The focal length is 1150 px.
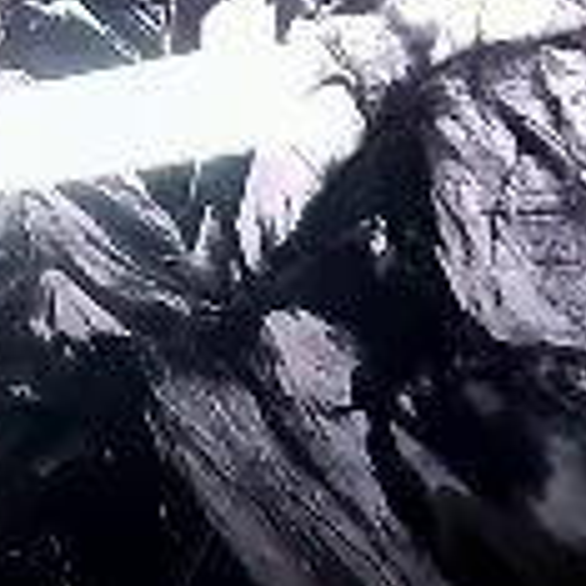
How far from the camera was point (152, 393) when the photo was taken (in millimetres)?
346

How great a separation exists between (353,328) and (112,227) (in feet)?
0.24

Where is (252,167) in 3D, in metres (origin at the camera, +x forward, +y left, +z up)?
(0.314, 0.011, 0.034)

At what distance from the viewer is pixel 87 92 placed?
0.31 meters

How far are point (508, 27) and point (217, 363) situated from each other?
0.12m

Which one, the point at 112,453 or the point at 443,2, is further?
the point at 112,453

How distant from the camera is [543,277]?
311 mm

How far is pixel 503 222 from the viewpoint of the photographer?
0.31 metres

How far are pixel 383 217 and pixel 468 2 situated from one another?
5.9cm

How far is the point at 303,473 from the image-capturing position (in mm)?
348

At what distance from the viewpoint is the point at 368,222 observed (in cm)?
31.5

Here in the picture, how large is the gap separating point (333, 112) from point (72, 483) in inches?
5.82

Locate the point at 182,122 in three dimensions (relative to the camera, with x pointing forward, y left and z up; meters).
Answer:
(0.313, 0.030, 0.046)

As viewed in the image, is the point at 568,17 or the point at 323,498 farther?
the point at 323,498

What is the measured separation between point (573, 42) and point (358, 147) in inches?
2.26

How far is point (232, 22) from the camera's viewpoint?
0.983ft

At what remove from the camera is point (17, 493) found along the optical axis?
0.37m

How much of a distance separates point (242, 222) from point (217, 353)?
0.136 ft

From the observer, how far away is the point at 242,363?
337 millimetres

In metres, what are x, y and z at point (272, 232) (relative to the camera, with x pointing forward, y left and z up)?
(0.321, 0.006, 0.017)
